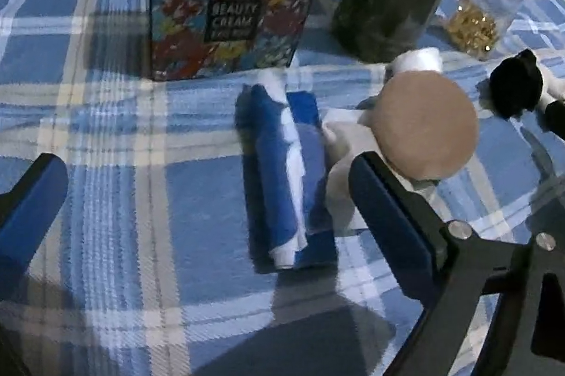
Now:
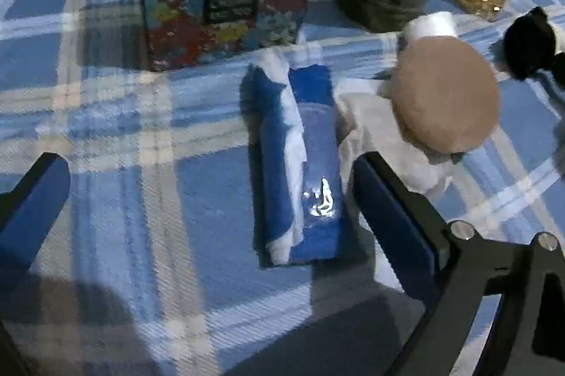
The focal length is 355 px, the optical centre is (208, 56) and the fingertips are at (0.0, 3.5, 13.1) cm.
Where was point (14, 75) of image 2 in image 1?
[22, 70]
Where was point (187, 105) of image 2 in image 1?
[182, 113]
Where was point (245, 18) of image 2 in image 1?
[244, 39]
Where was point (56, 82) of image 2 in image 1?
[61, 80]
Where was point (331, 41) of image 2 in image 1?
[323, 67]
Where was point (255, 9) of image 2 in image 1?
[254, 31]
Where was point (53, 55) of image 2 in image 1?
[60, 54]
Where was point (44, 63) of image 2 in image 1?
[51, 62]
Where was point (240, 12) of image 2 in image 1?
[239, 33]
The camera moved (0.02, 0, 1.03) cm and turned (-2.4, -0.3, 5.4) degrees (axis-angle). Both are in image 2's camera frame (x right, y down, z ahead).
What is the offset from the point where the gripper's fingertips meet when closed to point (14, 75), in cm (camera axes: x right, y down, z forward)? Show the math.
Match in image 1: (22, 70)
Lens distortion: too large to triangulate
Depth by eye ≈ 14.3 cm
Right of the camera ≈ -8.7 cm
Down from the camera ≈ 0.9 cm
From the fingertips = (right, down, depth) − fingertips = (-8.7, 0.9, 14.3) − (0.0, 3.5, 13.1) = (-8.7, -2.6, 1.2) cm
Would closing now pinch that exact spot? no
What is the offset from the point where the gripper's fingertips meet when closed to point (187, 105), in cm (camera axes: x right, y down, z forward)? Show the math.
Match in image 1: (182, 113)
Lens distortion: small
Without the rotation = (182, 113) rotated by (2.4, 0.3, -5.4) degrees = (189, 100)
Disparity in y = 100 − 105 = -5 px, too small to triangulate
Depth by eye ≈ 13.3 cm
Right of the camera = (x − centre x) × depth ÷ focal length = (187 − 208) × 13.3 ÷ 355 = -0.8 cm
Down from the camera = (y − centre y) × depth ÷ focal length = (105 − 56) × 13.3 ÷ 355 = 1.8 cm
From the fingertips = (right, down, depth) − fingertips = (-0.8, 1.8, 13.3) − (0.0, 3.5, 13.1) = (-0.8, -1.7, 0.2) cm
Would closing now pinch that exact spot? maybe
